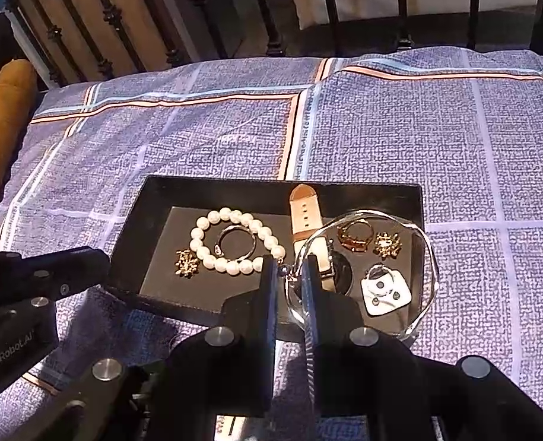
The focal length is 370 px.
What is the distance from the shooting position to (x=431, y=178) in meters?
0.251

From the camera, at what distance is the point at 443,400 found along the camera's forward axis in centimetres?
6.8

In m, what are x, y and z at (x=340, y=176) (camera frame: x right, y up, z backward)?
(0.053, 0.033, -0.276)

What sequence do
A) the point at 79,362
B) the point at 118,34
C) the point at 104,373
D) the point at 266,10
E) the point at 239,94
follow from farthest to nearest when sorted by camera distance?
the point at 118,34 > the point at 266,10 > the point at 239,94 > the point at 79,362 > the point at 104,373

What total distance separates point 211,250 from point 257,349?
0.192 m

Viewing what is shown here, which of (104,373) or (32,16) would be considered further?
(32,16)

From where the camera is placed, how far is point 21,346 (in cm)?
9.5

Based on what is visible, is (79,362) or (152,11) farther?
(152,11)

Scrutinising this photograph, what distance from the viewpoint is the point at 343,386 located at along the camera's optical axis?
0.075m

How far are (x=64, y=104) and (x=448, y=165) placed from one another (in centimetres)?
48.4

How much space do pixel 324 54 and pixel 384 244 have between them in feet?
3.594

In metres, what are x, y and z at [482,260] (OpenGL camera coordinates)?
(0.136, -0.030, -0.208)

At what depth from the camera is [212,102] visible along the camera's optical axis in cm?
36.2

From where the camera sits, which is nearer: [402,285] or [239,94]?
[402,285]

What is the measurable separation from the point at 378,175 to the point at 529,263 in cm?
13.1

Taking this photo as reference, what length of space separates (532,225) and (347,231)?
5.29 inches

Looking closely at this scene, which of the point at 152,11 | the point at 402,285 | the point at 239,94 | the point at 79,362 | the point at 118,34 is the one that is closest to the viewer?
the point at 402,285

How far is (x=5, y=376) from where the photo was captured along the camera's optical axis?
0.083m

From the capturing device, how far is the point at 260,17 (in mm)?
1392

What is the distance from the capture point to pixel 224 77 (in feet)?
1.276

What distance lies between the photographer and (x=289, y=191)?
0.791 feet

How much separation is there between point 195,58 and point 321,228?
2.749ft

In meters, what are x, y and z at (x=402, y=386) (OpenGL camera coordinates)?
(0.026, -0.034, -0.065)
